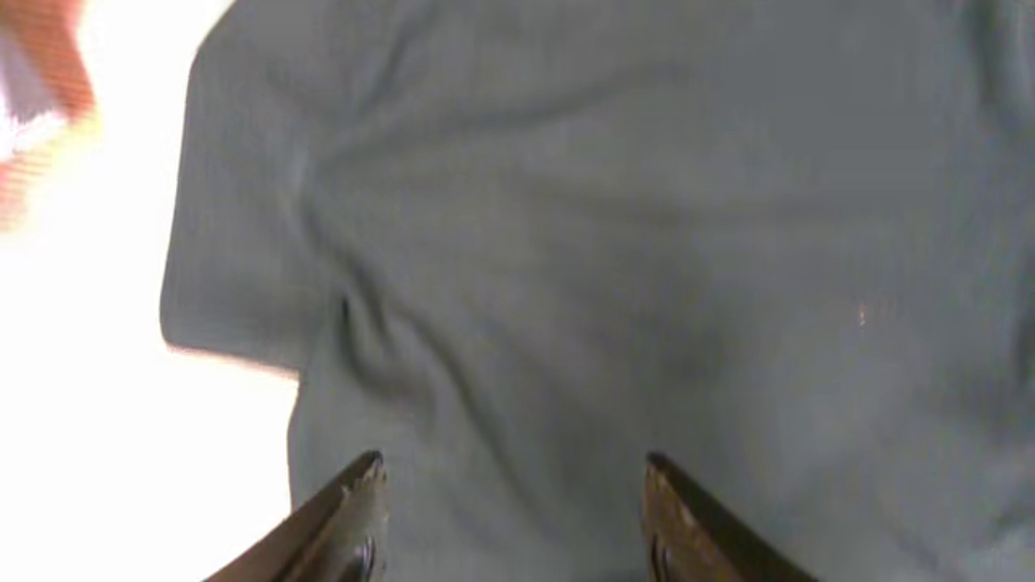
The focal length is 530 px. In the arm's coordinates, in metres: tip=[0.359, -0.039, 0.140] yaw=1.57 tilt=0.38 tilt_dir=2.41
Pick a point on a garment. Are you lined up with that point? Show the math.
Garment: at (605, 231)
Going straight down, the gripper lands at: (430, 309)
Gap right in the image: about 0.086 m
Gap up in the image: about 0.035 m
Image right, in the arm's axes = (cos(yaw), sin(yaw)) = (cos(1.57), sin(1.57)) = (0.001, 1.000)
Image up, in the arm's axes = (-sin(yaw), cos(yaw)) = (-1.000, 0.001)
Move = gap right * image right + gap up * image up = 0.086 * (0.001, 1.000) + 0.035 * (-1.000, 0.001) = (-0.035, 0.086) m
Target = tip + move = (0.359, -0.039) + (-0.035, 0.086) = (0.324, 0.047) m
Distance to move = sqrt((-0.035)^2 + 0.086^2) = 0.093 m
Lined up (within 0.02 m)? 0.093 >= 0.02, so no
